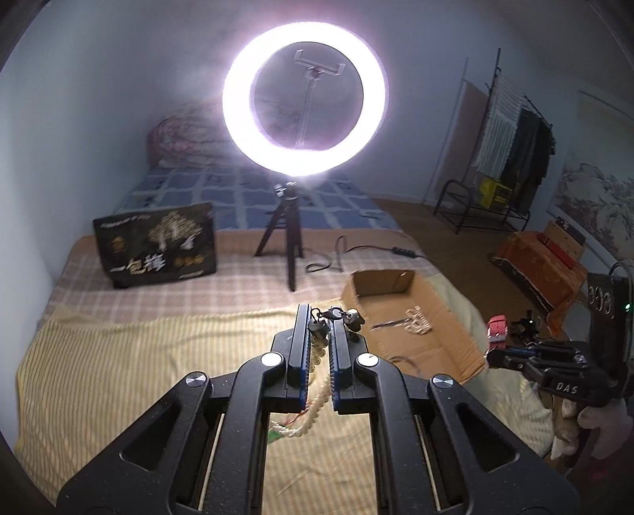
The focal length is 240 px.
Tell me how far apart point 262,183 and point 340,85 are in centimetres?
68.4

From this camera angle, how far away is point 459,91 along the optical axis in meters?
1.570

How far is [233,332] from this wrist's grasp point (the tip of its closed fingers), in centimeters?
28.0

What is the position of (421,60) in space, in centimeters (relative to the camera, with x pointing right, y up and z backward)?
(81.8, 149.1, -135.3)

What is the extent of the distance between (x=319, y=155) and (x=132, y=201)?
0.711m

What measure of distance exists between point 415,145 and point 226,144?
5.095 ft

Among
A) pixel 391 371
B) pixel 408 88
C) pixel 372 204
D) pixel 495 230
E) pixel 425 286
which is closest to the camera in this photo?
pixel 391 371

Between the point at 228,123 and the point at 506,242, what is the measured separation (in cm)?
184.6

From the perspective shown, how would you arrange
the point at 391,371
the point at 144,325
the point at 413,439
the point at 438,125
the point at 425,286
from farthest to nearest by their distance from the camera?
1. the point at 438,125
2. the point at 425,286
3. the point at 144,325
4. the point at 391,371
5. the point at 413,439

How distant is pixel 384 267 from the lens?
595mm

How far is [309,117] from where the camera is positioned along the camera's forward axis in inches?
13.76

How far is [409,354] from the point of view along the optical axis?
376mm

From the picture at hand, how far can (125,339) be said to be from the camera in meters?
0.278

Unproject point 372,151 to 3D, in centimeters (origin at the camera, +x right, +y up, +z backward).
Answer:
(43.3, 77.3, -178.0)

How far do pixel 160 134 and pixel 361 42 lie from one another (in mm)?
955

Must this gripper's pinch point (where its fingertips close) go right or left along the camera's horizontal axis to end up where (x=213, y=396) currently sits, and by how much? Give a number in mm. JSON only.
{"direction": "left", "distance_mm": 31}

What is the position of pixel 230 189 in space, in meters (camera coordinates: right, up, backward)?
(-0.324, 0.225, -0.845)

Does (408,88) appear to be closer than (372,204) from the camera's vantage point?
No

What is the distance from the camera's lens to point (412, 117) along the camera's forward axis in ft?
5.462

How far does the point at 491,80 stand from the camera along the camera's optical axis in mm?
1531

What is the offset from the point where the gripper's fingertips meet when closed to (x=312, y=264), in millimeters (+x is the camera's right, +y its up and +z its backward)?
(-12, 4, -420)

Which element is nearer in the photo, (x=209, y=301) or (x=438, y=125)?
(x=209, y=301)

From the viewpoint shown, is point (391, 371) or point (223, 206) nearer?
point (391, 371)

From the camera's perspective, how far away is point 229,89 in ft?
0.880

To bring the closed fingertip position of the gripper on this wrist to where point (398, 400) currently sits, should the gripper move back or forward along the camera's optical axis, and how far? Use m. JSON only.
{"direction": "back", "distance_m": 0.075}

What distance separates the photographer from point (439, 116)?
1.695 m

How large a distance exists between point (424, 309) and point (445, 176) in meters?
2.102
